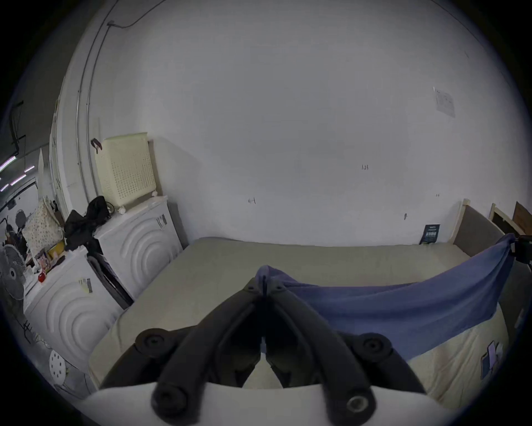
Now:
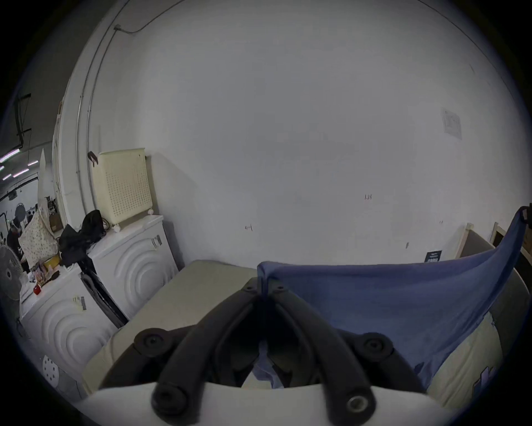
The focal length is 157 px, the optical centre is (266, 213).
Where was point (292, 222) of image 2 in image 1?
[293, 193]
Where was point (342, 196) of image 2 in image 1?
[340, 167]
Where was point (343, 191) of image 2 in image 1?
[340, 162]
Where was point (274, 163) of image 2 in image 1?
[274, 138]
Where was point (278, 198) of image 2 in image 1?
[279, 171]
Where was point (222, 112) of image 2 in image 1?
[223, 94]
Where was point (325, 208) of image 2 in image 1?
[324, 179]
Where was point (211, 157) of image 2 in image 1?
[213, 135]
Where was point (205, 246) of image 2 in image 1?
[209, 223]
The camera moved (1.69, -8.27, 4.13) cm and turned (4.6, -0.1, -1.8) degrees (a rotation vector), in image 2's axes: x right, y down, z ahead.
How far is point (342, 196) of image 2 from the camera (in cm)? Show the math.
Match in image 1: (340, 167)
Lens distortion: too large to triangulate
Depth ≈ 70.8 cm
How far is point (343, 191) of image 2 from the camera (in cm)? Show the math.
Match in image 1: (340, 162)
Lens distortion: too large to triangulate
Depth ≈ 69.9 cm
